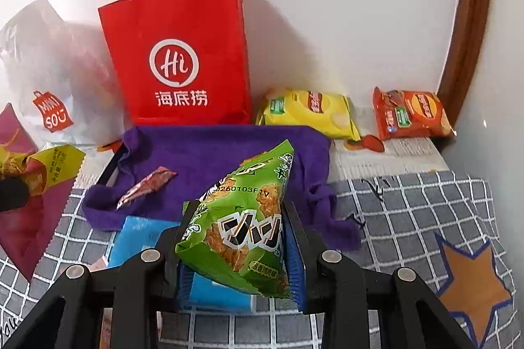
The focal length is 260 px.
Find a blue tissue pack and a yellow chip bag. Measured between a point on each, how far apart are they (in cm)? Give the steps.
Blue tissue pack: pixel (140, 233), depth ≈ 24.9 cm
Yellow chip bag: pixel (324, 112), depth ≈ 44.7 cm
Gap across the image ≈ 30.2 cm
Depth gap = 44.7 - 24.9 = 19.8 cm
Total distance = sqrt(gap across the image^2 + depth gap^2) = sqrt(30.2^2 + 19.8^2) = 36.1 cm
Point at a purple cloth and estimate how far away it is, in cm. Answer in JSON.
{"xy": [202, 155], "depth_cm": 42.9}
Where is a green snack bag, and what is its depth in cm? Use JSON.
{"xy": [230, 243], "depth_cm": 8.2}
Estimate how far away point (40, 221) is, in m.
0.12
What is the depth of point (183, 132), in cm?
44.9
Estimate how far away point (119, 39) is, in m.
0.35
